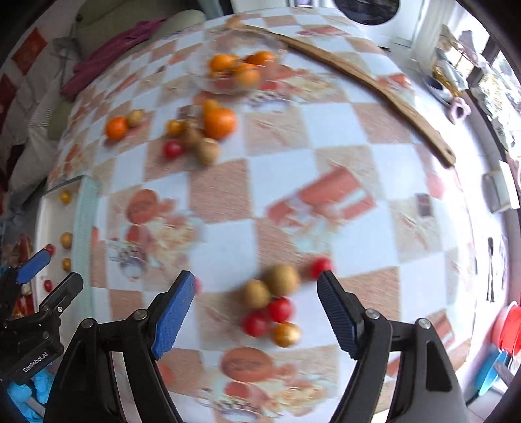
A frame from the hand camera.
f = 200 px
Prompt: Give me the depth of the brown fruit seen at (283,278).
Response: Looks like 14.9 centimetres.

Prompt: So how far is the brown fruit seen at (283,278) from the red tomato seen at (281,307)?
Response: Looks like 2.5 centimetres.

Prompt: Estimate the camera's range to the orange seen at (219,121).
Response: The orange seen at (219,121) sits about 18.1 centimetres away.

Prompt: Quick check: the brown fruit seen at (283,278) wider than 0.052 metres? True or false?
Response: False

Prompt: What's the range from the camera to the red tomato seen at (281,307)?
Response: 14.9 centimetres.

